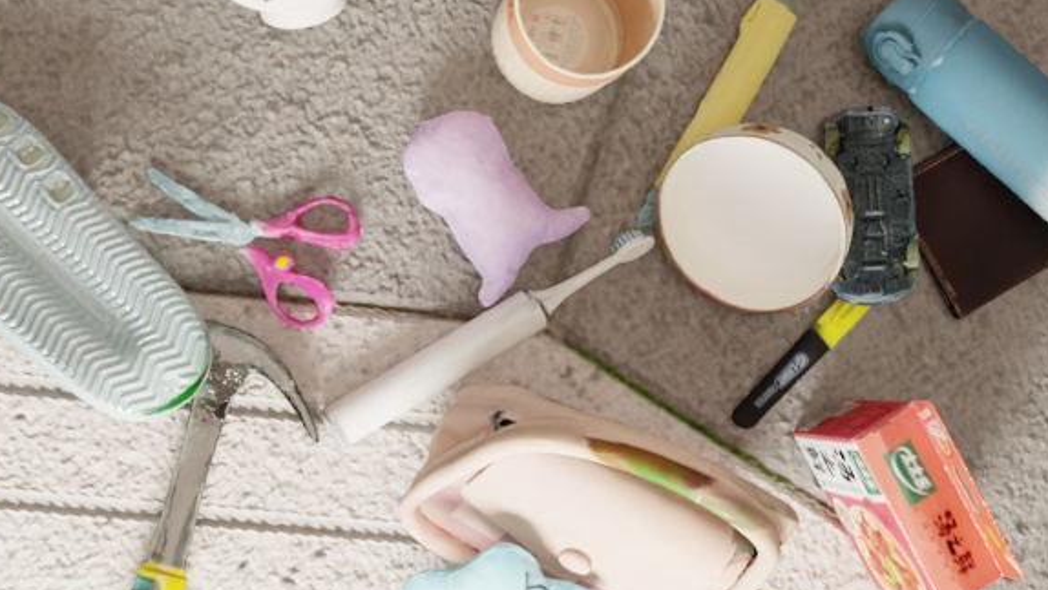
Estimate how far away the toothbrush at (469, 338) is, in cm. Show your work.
Edge pixels: (330, 433), (655, 238)
Actual size parallel to the image plane ≈ 22.0 cm
Apparent size = √((655 - 330)² + (433 - 238)²) = 379 px
Focal length ≈ 1680 px
Distance from the camera = focal length × actual size / apparent size = 1680 × 22.0 / 379 = 97.5 cm
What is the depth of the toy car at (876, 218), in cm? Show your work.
Edge pixels: (865, 106), (876, 305)
Actual size parallel to the image plane ≈ 11.9 cm
Apparent size = √((876 - 865)² + (305 - 106)²) = 199 px
Distance from the camera = focal length × actual size / apparent size = 1680 × 11.9 / 199 = 100.5 cm
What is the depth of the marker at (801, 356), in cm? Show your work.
Edge pixels: (734, 425), (855, 303)
Actual size parallel to the image plane ≈ 10.3 cm
Apparent size = √((855 - 734)² + (425 - 303)²) = 172 px
Distance from the camera = focal length × actual size / apparent size = 1680 × 10.3 / 172 = 100.6 cm
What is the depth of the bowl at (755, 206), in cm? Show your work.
Edge pixels: (657, 217), (853, 217)
Actual size parallel to the image plane ≈ 11.4 cm
Apparent size = 853 - 657 = 196 px
Distance from the camera = focal length × actual size / apparent size = 1680 × 11.4 / 196 = 97.7 cm
